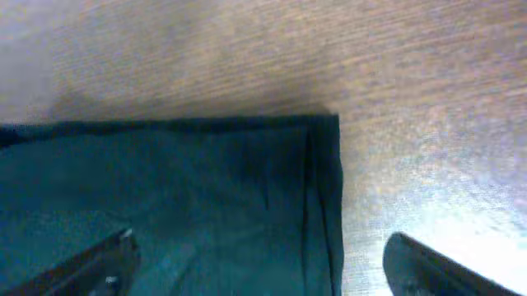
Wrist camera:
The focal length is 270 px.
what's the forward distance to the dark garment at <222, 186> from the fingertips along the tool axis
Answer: 0.059 m
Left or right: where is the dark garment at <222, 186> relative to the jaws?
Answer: left
